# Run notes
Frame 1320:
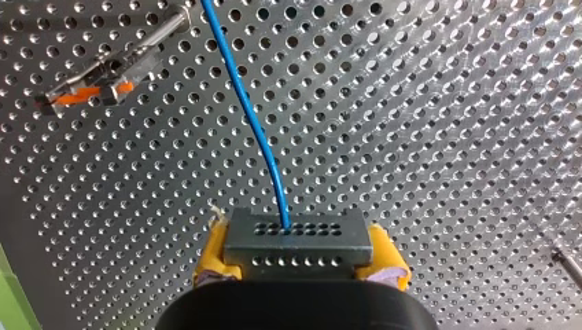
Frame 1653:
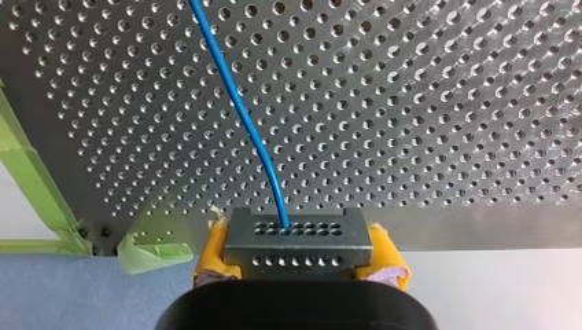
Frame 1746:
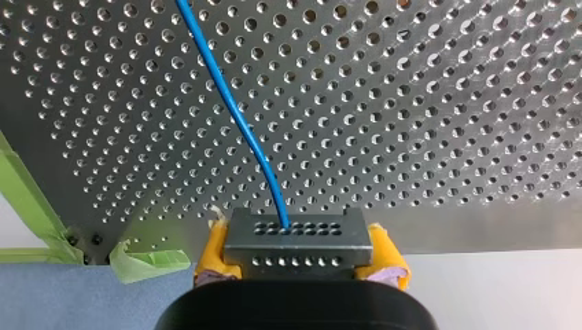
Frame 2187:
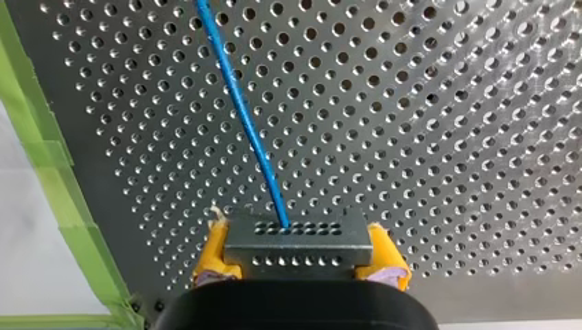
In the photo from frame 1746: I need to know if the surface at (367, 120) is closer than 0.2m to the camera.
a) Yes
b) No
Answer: b
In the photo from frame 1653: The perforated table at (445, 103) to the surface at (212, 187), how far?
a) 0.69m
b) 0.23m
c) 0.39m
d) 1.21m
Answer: b
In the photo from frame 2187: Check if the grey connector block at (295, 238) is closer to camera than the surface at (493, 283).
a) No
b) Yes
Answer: b
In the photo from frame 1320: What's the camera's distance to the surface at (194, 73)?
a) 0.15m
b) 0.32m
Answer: b
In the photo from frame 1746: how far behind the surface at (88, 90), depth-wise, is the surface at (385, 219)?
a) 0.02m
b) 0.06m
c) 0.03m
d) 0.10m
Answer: b
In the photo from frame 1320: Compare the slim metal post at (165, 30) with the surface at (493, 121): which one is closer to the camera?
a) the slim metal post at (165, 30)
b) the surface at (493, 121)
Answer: a
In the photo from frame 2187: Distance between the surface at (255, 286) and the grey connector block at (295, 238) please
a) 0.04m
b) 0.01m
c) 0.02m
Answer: a
